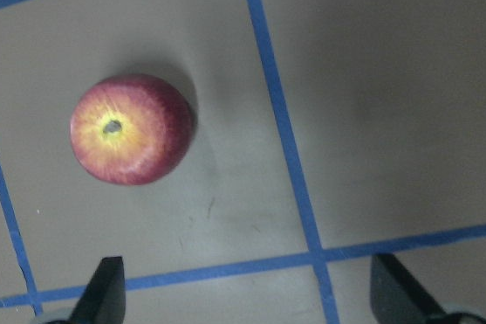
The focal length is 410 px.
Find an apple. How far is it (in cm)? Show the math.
Location: (133, 121)
Edges: (70, 129), (193, 129)
Size in the image = 193 - 70 = 123 px
Real size ~ 8.2 cm
Depth = focal length * real size / size in the image = 410 * 8.2 / 123 = 27.3 cm
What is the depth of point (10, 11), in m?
0.312
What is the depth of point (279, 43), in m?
0.287
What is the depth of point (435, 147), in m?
0.284
